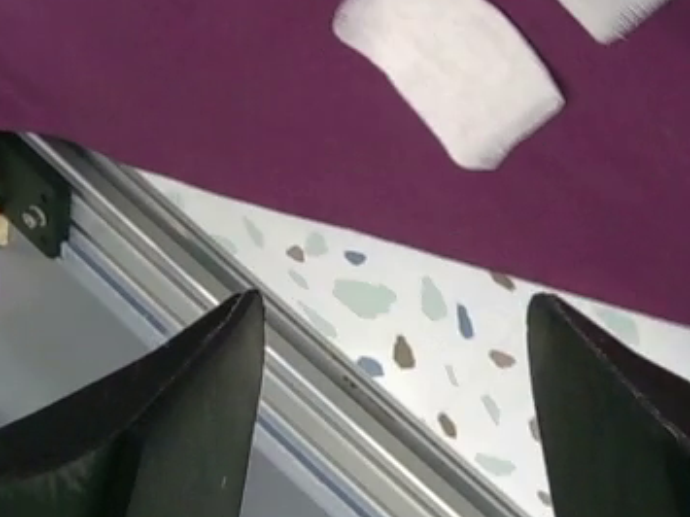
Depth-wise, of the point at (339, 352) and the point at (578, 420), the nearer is the point at (578, 420).
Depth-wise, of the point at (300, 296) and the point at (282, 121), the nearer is the point at (282, 121).
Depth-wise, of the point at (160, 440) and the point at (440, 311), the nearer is the point at (160, 440).
